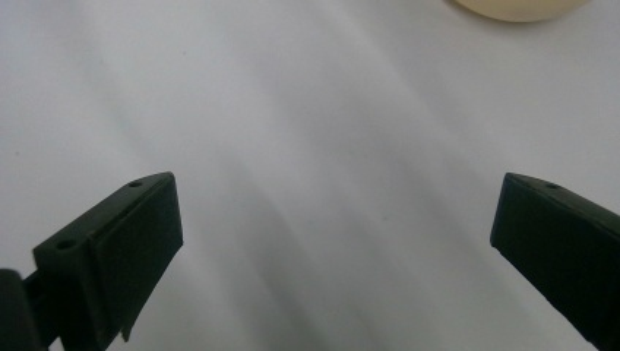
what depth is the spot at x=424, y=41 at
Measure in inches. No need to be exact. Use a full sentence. Relative to the camera, the spot at x=424, y=41 sits at a depth of 6 in.
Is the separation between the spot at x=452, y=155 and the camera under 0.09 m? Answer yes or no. no
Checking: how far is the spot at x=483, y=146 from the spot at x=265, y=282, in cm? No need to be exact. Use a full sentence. The segment joining the spot at x=483, y=146 and the spot at x=265, y=282 has a length of 12 cm.
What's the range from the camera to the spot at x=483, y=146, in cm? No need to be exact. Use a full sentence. Along the camera's viewing axis, the spot at x=483, y=146 is 15 cm out.
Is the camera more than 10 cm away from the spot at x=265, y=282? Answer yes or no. yes
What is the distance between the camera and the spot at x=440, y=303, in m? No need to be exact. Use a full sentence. The depth of the spot at x=440, y=303 is 0.14 m.
